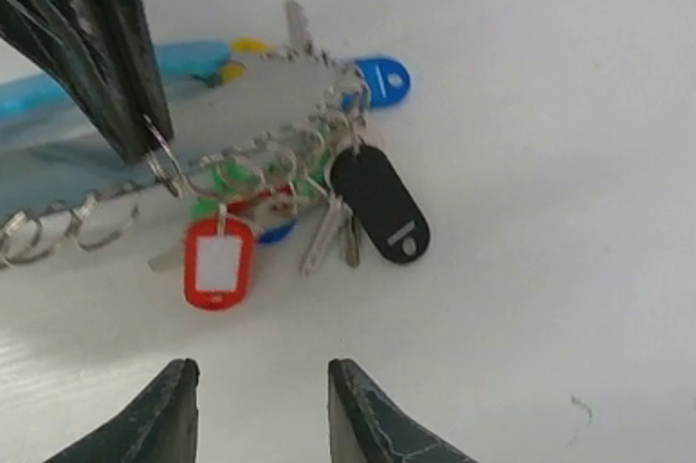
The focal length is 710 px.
If the gripper drifted off the black-tagged key seen at <363, 173> and ended up over the red tag seen at <219, 244>, which way did it drift, left or right? Return JSON.

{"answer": "left"}

If the wrist camera rolled 180 degrees about its lens axis, on which side of the red tag seen at <219, 244> would the black-tagged key seen at <363, 173> appear, right or left? Return JSON.

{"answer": "left"}

If the picture were flipped upside down, would the black-tagged key seen at <363, 173> be below the red tag seen at <219, 244>? Return JSON.

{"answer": "yes"}

